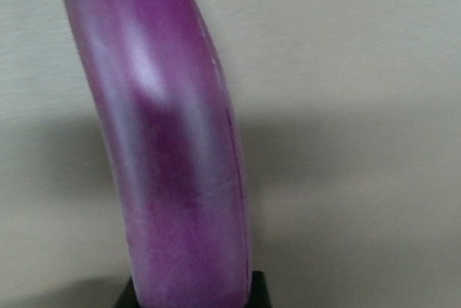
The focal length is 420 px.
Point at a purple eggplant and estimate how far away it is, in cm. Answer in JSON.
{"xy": [149, 58], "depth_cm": 10.5}
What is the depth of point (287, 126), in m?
0.15
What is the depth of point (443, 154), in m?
0.17
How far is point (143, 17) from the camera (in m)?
0.10
